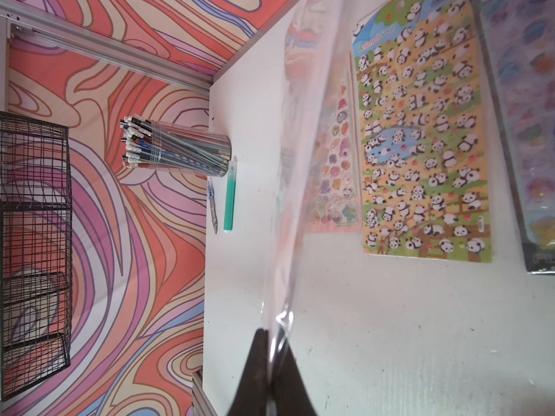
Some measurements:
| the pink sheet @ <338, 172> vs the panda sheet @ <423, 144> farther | the pink sheet |
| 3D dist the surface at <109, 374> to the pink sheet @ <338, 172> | 0.624 metres |
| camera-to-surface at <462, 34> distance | 0.187 metres |
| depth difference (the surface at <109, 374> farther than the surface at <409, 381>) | 0.290 metres |
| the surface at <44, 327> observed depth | 0.408 metres |
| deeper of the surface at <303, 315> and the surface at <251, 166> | the surface at <251, 166> |
